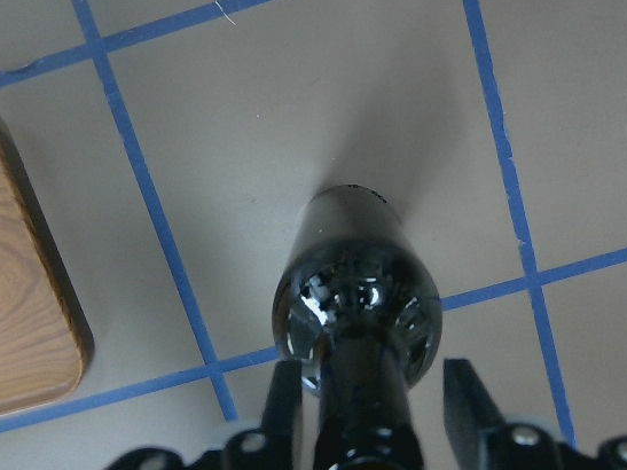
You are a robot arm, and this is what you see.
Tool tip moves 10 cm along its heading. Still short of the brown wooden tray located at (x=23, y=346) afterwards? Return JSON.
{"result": true}
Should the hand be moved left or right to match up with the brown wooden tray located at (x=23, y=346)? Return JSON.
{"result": "left"}
